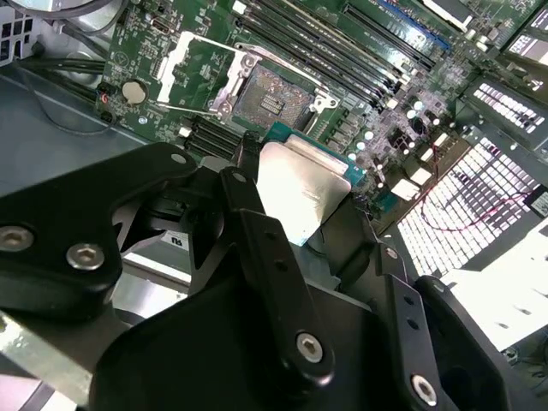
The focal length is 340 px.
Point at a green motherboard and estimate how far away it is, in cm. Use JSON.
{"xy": [366, 76], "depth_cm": 29.1}
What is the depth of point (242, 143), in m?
0.14
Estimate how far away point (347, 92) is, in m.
0.30
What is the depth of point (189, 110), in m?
0.31
